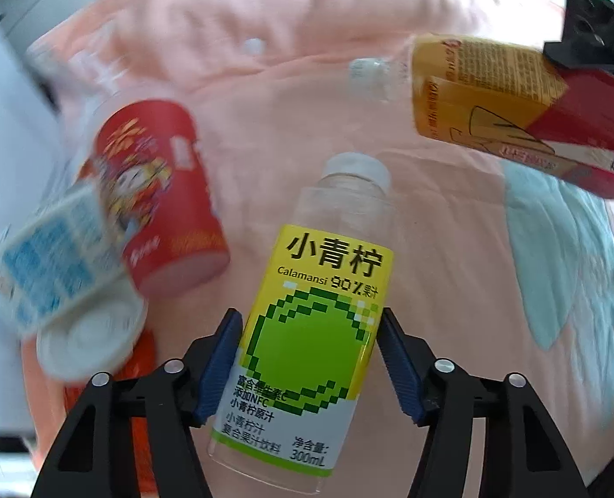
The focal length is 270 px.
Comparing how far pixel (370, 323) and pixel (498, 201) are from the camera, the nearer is pixel (370, 323).
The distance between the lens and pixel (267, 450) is 7.9 centimeters.
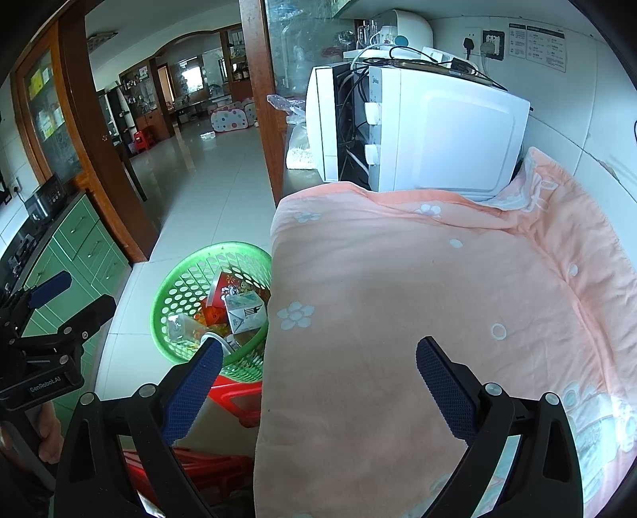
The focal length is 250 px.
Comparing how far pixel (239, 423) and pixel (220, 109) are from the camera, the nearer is pixel (239, 423).
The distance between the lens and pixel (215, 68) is 331.9 centimeters.
